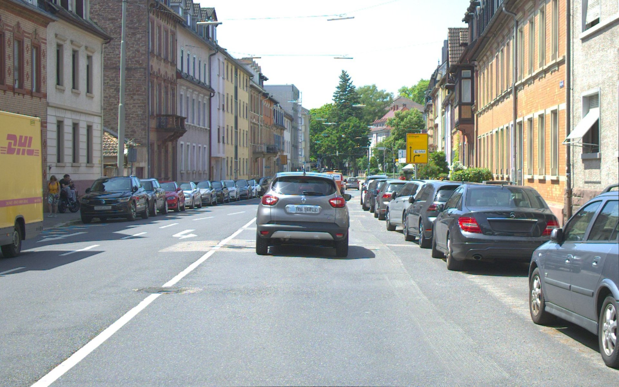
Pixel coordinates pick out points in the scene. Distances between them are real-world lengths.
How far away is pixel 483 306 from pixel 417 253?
809cm

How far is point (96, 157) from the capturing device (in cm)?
5093

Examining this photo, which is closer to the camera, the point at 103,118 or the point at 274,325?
the point at 274,325

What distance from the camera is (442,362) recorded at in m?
9.19

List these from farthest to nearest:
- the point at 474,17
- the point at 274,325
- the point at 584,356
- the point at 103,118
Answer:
the point at 474,17, the point at 103,118, the point at 274,325, the point at 584,356

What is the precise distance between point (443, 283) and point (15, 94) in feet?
90.7

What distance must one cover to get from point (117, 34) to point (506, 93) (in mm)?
18731

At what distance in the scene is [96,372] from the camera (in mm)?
8616

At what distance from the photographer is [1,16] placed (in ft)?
126

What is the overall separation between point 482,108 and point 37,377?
55.4 m

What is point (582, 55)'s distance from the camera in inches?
1137

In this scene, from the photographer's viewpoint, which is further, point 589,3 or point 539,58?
point 539,58

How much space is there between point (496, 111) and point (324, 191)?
34917mm

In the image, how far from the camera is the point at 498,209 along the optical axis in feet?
55.6

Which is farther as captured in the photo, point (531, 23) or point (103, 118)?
point (103, 118)

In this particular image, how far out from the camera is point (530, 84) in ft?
127

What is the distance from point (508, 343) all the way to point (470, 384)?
200 cm

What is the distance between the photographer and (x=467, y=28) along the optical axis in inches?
2876

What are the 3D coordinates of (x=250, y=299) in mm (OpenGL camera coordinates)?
(-682, -1314, -13285)

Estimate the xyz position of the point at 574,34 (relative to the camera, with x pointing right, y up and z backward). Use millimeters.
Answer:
(7252, 4191, -30036)

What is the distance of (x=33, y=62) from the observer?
41891 millimetres

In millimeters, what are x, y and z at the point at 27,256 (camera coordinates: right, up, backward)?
(-5106, -1208, -20153)

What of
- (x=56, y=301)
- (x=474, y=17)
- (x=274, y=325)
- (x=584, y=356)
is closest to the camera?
(x=584, y=356)
